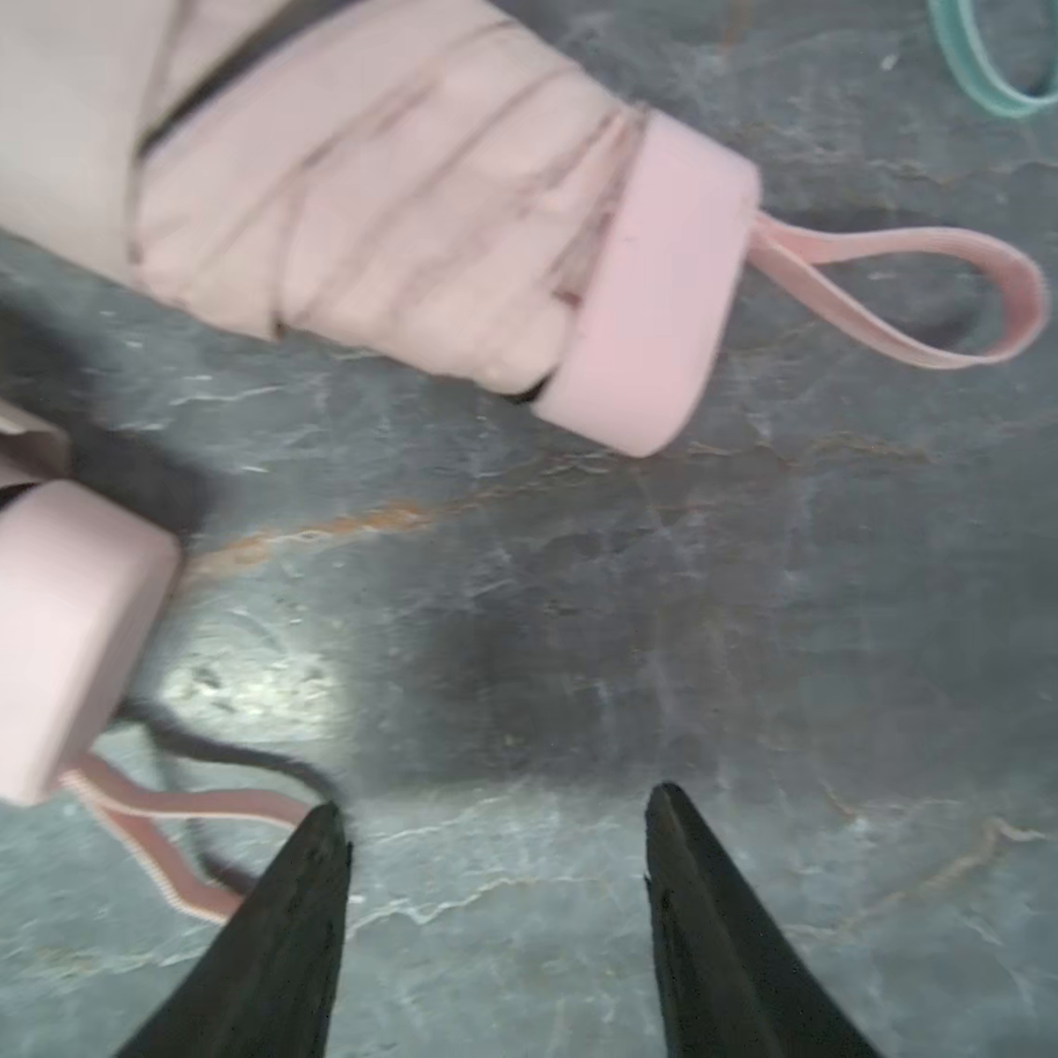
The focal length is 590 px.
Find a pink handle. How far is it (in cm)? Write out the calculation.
Position in the image: (786, 251)
Endpoints: (781, 287), (1049, 305)
Span in pixels = sqrt((1049 - 781)^2 + (305 - 287)^2) = 269 px
Physical span: about 5.5 cm
Depth = focal length * physical span / span in pixels = 590 * 5.5 / 269 = 12.1 cm
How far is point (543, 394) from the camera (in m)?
0.101
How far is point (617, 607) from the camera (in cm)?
13.3
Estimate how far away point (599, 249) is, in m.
0.094
